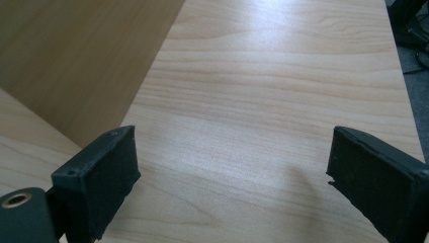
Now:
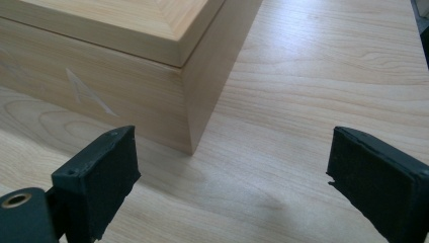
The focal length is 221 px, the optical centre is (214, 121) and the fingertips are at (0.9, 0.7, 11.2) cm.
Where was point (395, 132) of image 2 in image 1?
[355, 110]
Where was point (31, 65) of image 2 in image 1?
out of view
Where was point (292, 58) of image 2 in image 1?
[236, 29]
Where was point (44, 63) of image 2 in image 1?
out of view
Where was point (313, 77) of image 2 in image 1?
[261, 50]
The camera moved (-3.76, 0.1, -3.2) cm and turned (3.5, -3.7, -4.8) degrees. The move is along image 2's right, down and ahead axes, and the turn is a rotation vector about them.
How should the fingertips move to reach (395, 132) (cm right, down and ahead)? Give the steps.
Same point in image 1: (355, 110)
Lens distortion: small
With the camera's turn undone = (355, 110) rotated by (-3.5, 3.7, 4.8) degrees = (376, 136)
Parallax in x = 376 - 395 = -19 px
Pixels from centre = 376 - 214 = 162 px
Depth = (focal length * move right - pixels from centre * move ahead) / parallax = (221 * (-3.76) - 162 * (-3.2)) / (-19) = (-830.96 - (-518.4)) / (-19) = -312.56 / (-19) = 16.5 cm
Right of the camera ~ 13.7 cm
Down from the camera ~ 0.8 cm
Offset = (right, down, depth) - fingertips = (13.7, 0.8, 16.5) - (0.9, 0.7, 11.2) = (12.8, 0.1, 5.3) cm
Is that point where the fingertips would close? no
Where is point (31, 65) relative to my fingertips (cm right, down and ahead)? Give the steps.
Same point in image 1: out of view, so can't triangulate
Depth ~ 13.0 cm
Right of the camera = (x - centre x) * depth / focal length = (31 - 214) * 13.0 / 221 = -10.8 cm
Down from the camera = (y - centre y) * depth / focal length = (65 - 121) * 13.0 / 221 = -3.3 cm
Offset = (right, down, depth) - fingertips = (-10.8, -3.3, 13.0) - (0.9, 0.7, 11.2) = (-11.7, -4.0, 1.8) cm
Is that point where the fingertips would close? no
